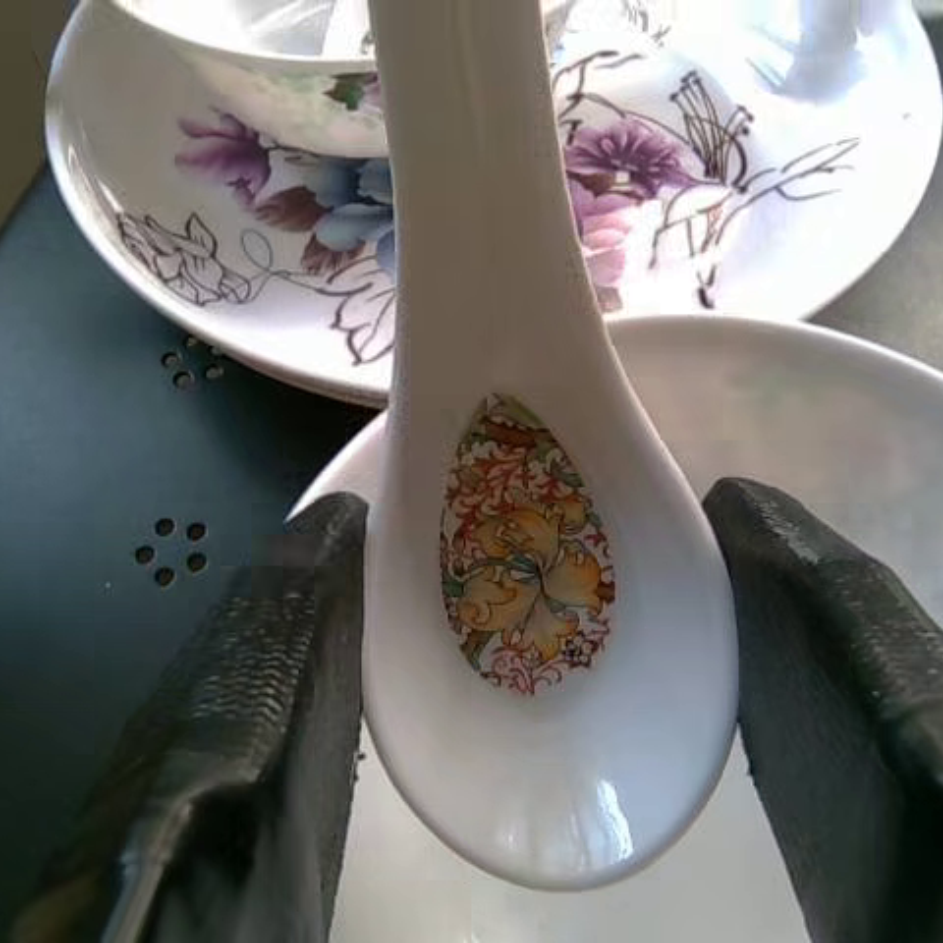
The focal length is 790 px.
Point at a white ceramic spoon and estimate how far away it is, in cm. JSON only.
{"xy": [521, 494], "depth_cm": 10.2}
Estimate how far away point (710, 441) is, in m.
0.14
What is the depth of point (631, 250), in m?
0.20
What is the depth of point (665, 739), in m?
0.10
